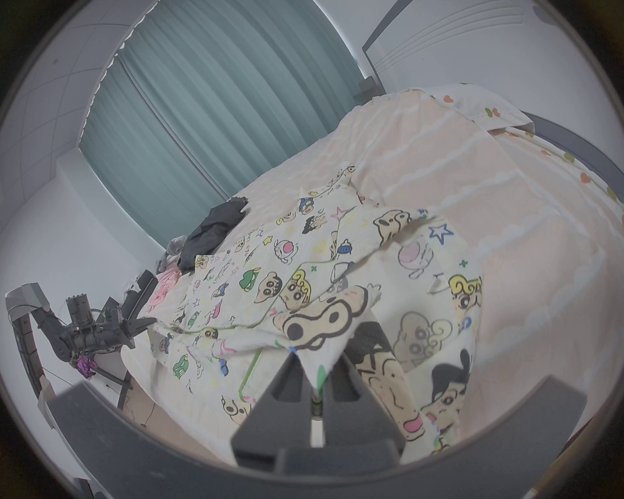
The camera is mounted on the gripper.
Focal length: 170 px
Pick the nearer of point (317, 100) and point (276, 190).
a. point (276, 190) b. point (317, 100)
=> a. point (276, 190)
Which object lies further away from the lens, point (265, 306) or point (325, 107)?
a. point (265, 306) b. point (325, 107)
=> b. point (325, 107)
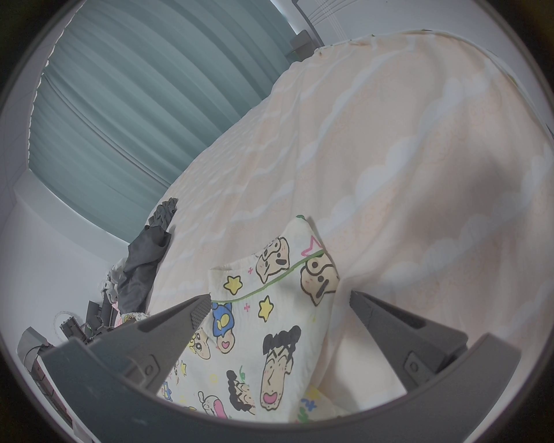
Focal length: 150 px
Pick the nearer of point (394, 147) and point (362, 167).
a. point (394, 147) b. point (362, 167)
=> a. point (394, 147)
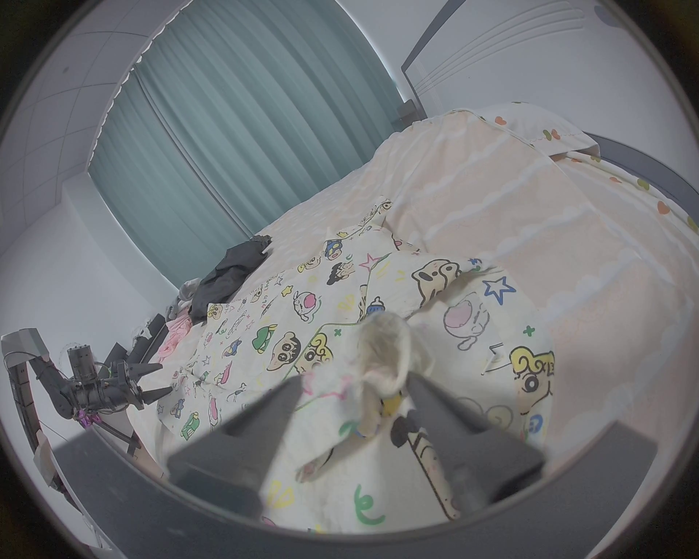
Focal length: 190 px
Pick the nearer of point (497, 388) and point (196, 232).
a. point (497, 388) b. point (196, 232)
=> a. point (497, 388)
